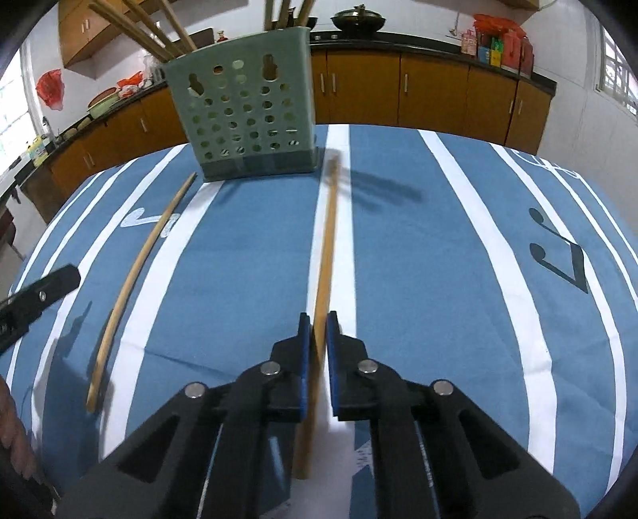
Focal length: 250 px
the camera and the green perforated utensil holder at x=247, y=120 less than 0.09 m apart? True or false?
False

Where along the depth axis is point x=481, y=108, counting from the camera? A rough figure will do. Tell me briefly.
The camera is 1.01 m from point x=481, y=108.

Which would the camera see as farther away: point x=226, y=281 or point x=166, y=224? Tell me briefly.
Point x=166, y=224 is more distant.

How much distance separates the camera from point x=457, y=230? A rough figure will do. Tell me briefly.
That's 0.17 m.

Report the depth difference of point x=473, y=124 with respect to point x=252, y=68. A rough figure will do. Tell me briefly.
0.96 m behind.

